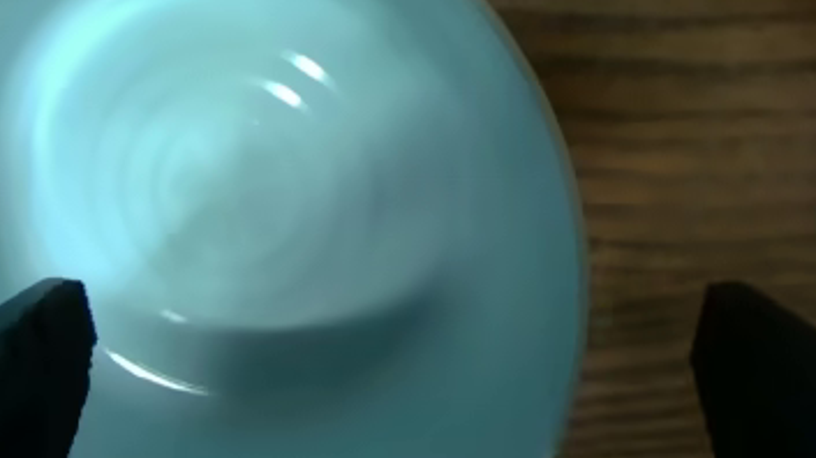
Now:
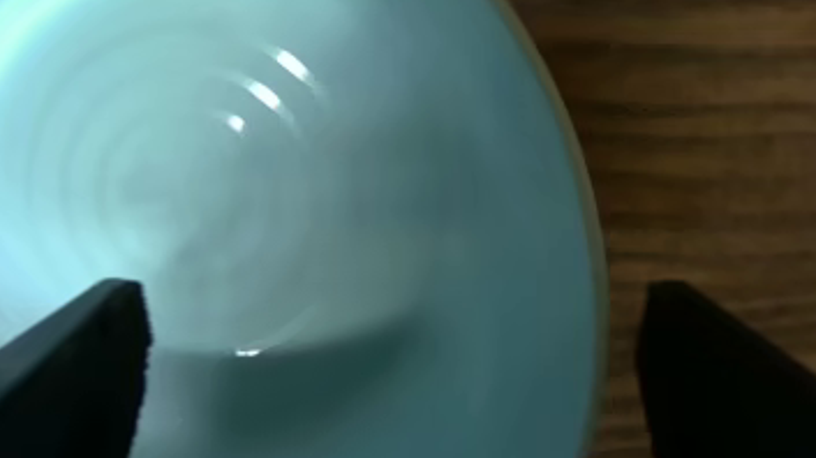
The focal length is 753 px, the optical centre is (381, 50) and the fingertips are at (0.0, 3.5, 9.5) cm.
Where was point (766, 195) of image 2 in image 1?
[734, 190]
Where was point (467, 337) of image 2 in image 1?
[471, 311]
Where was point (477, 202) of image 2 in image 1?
[480, 194]
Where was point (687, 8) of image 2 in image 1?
[665, 27]
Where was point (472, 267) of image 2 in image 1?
[476, 250]
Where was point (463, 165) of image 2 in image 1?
[464, 161]
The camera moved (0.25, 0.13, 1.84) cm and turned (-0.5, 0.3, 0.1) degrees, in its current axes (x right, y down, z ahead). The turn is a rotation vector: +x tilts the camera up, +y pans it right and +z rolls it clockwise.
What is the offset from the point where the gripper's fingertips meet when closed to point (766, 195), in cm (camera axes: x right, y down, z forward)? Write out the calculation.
Match in image 1: (734, 190)
Lens distortion: small
Without the rotation = (734, 190) rotated by (0.5, -0.3, -0.1) degrees = (729, 182)
Shift in x = 729 − 766 = -37 px
Pixels from centre = 729 − 381 = 348 px
Depth = (focal length × move right − pixels from centre × move ahead) ÷ shift = (753 × 0.25 − 348 × 1.84) ÷ (-37) = (188.25 − 640.32) ÷ (-37) = -452.07 ÷ (-37) = 12.2 cm
Right of the camera = (x − centre x) × depth ÷ focal length = (766 − 381) × 12.2 ÷ 753 = 6.2 cm
Down from the camera = (y − centre y) × depth ÷ focal length = (195 − 50) × 12.2 ÷ 753 = 2.3 cm
Offset = (right, down, depth) − fingertips = (6.2, 2.3, 12.2) − (0.0, 3.5, 9.5) = (6.2, -1.2, 2.7) cm
Is that point where the fingertips would close? no
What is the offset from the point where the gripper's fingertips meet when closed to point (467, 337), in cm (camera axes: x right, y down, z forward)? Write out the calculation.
Match in image 1: (471, 311)
Lens distortion: small
Without the rotation = (471, 311) rotated by (0.5, -0.3, -0.1) degrees = (467, 303)
Shift in y = 303 − 337 = -34 px
Pixels from centre = 303 − 50 = 253 px
Depth = (focal length × move down − pixels from centre × move ahead) ÷ shift = (753 × 0.13 − 253 × 1.84) ÷ (-34) = (97.89 − 465.52) ÷ (-34) = -367.63 ÷ (-34) = 10.8 cm
Right of the camera = (x − centre x) × depth ÷ focal length = (467 − 381) × 10.8 ÷ 753 = 1.2 cm
Down from the camera = (y − centre y) × depth ÷ focal length = (337 − 50) × 10.8 ÷ 753 = 4.1 cm
Offset = (right, down, depth) − fingertips = (1.2, 4.1, 10.8) − (0.0, 3.5, 9.5) = (1.2, 0.6, 1.3) cm
Is that point where the fingertips would close? maybe
